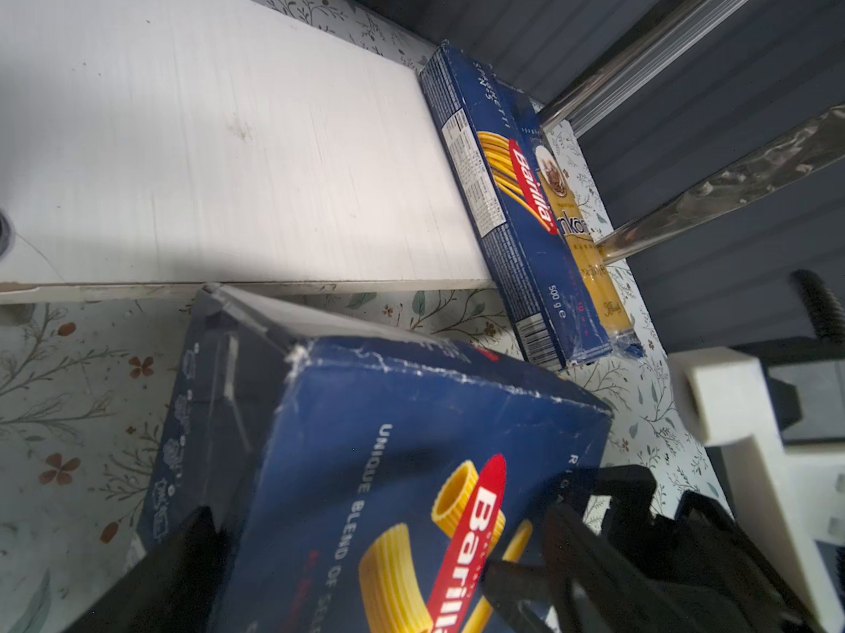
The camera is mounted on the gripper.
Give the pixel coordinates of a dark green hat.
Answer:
I can't tell, because I don't see any dark green hat.
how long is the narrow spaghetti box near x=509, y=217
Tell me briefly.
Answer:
26.5 centimetres end to end.
